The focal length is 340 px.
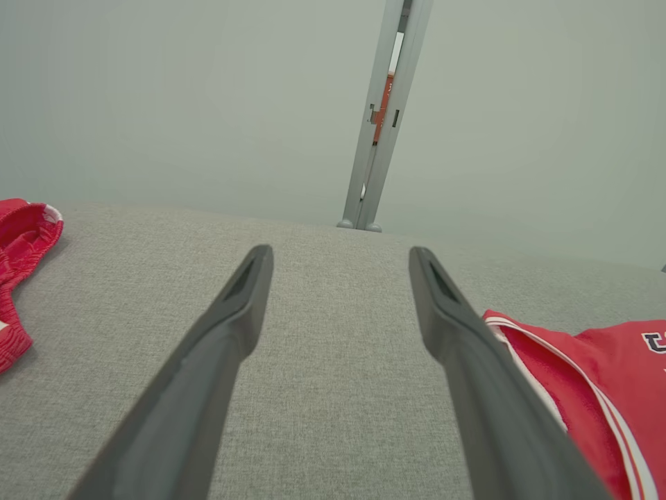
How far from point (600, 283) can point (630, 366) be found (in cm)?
24.7

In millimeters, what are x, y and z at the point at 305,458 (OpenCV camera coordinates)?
(-16, 120, 195)

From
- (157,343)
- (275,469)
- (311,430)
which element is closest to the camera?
(275,469)

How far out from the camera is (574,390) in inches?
9.38

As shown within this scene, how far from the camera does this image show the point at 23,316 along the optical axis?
241 mm

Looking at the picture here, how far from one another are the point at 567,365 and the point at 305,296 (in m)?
0.211

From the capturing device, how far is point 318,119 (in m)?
0.679

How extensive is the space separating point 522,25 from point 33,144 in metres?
1.001

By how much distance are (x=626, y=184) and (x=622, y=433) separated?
2.837 feet

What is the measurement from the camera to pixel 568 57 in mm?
659

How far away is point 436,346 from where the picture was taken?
3.24 inches

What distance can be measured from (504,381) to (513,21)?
2.576 feet

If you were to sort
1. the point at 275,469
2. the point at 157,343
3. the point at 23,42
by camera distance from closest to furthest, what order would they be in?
the point at 275,469 < the point at 157,343 < the point at 23,42

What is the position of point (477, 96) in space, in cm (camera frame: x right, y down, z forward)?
(29.8, -31.7, 68.2)

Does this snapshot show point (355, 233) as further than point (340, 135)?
No

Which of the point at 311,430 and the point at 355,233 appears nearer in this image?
the point at 311,430

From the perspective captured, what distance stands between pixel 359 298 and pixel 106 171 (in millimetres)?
663

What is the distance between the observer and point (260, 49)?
60.7 cm

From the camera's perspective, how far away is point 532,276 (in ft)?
1.427

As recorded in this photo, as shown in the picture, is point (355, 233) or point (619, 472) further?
point (355, 233)

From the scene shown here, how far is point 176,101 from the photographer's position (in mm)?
637

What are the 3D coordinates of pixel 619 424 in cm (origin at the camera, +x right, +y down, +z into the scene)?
(18.9, 11.5, 22.0)

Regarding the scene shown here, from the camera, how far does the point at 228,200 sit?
75.0cm
